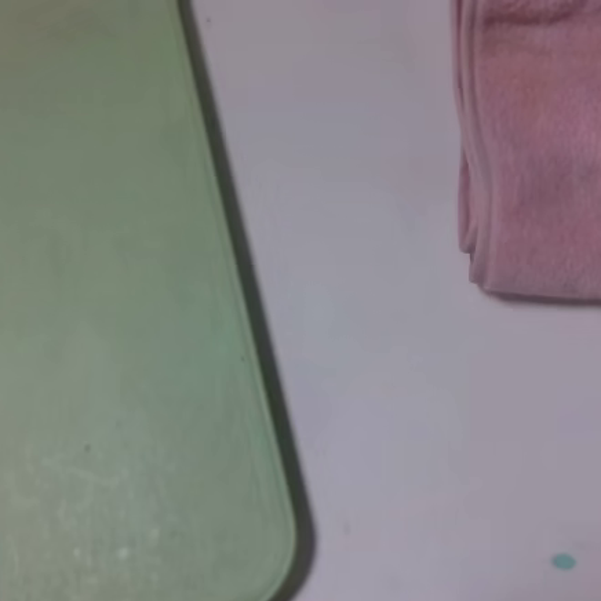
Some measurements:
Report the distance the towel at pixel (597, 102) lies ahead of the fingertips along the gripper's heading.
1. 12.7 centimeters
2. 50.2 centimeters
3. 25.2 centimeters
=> 3
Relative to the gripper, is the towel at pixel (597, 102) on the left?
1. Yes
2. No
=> 2
